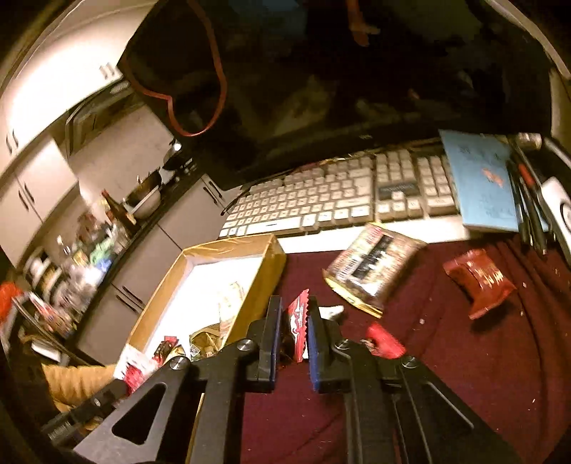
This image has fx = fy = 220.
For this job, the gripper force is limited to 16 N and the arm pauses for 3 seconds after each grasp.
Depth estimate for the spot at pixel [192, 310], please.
The picture puts the spot at pixel [192, 310] at a depth of 0.320 m.
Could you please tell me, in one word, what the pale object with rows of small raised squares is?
Keyboard
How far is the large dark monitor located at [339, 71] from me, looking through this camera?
The z-distance from the camera to the large dark monitor located at [339, 71] is 0.225 m.
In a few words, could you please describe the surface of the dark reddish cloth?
Mostly plain, with folds at the right
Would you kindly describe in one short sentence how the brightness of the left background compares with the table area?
The left background is brighter than the table area.
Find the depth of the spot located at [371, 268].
The spot located at [371, 268] lies at roughly 0.204 m from the camera.
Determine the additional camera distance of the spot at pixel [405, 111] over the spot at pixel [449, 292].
Along the optical axis, the spot at pixel [405, 111] is offset behind the spot at pixel [449, 292] by 0.081 m.
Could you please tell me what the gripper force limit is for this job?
The gripper force is limited to 16 N.
